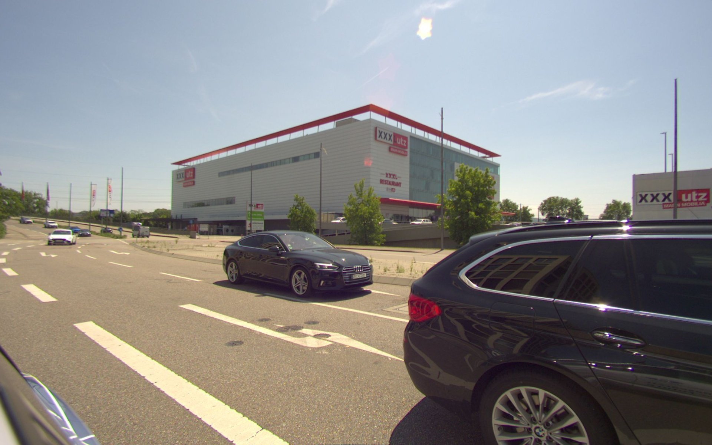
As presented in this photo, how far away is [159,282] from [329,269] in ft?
18.2

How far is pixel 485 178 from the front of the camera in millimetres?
33623

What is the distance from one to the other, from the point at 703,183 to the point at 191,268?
35011mm

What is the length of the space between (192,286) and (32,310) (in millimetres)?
3251

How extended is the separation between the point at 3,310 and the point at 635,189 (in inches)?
1501

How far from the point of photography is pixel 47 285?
31.9 feet

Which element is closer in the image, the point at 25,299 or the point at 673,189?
the point at 25,299

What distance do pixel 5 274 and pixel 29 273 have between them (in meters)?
0.59

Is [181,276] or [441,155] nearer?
[181,276]

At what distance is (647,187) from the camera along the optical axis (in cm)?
2973

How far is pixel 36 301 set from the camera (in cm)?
756

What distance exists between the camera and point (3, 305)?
23.5 feet

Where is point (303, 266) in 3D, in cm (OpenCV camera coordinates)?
(-99, 93, 773)

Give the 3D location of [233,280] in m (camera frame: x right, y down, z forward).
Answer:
(-3.05, 1.50, 9.66)

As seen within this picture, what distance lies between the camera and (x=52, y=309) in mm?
6805

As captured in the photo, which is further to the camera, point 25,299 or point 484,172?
point 484,172

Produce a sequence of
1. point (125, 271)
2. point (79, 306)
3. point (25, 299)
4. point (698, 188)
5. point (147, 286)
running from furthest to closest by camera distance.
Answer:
point (698, 188), point (125, 271), point (147, 286), point (25, 299), point (79, 306)

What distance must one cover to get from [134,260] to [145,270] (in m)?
5.51

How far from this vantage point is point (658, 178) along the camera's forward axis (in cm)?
2923

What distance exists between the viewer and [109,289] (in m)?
8.96

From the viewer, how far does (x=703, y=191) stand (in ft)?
89.6

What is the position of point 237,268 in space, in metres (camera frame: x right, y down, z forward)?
(-2.91, 1.19, 9.54)

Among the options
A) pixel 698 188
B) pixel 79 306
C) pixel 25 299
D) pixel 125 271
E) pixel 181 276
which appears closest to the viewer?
pixel 79 306
